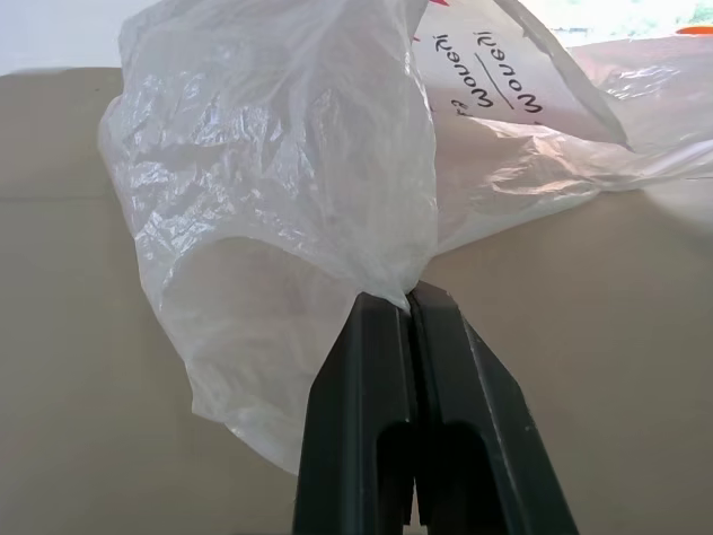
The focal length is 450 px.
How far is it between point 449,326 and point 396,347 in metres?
0.010

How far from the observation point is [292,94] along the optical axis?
98 millimetres

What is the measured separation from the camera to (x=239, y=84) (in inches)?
4.31

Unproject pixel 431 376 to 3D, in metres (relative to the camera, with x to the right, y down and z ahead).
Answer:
(0.011, 0.016, 0.066)

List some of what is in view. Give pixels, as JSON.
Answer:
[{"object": "film", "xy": [289, 167]}]

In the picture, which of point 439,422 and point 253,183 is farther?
point 253,183

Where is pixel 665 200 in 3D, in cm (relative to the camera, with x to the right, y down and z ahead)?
(15.6, -3.4, 22.4)

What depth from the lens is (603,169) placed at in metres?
0.223

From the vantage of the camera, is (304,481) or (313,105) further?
(313,105)

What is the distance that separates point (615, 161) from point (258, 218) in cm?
20.2

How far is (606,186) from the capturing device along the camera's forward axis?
0.724ft

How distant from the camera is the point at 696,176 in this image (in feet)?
0.764

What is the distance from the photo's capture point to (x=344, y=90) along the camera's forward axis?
9.2 cm

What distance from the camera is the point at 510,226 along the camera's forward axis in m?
0.197

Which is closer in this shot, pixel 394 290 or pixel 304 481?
pixel 304 481

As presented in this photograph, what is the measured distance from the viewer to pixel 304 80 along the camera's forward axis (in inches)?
3.78

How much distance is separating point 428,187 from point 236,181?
4.6 cm
